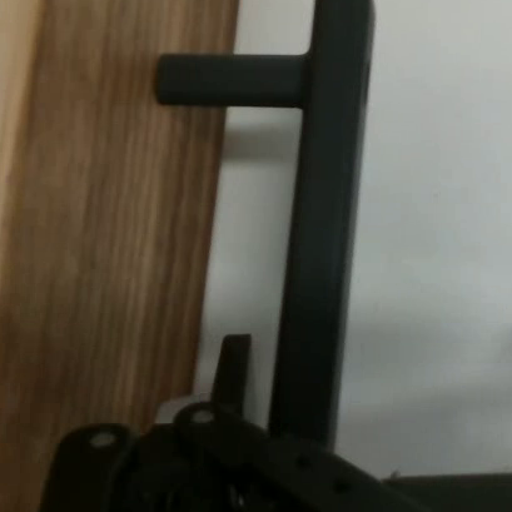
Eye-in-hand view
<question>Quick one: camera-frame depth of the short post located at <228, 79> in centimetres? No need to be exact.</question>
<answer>Approximately 18 cm.</answer>
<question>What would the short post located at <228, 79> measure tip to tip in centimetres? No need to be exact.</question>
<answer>Approximately 4 cm.</answer>
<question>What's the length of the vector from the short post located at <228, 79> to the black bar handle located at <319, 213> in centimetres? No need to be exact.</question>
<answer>Approximately 4 cm.</answer>
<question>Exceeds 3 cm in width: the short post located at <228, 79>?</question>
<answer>No.</answer>
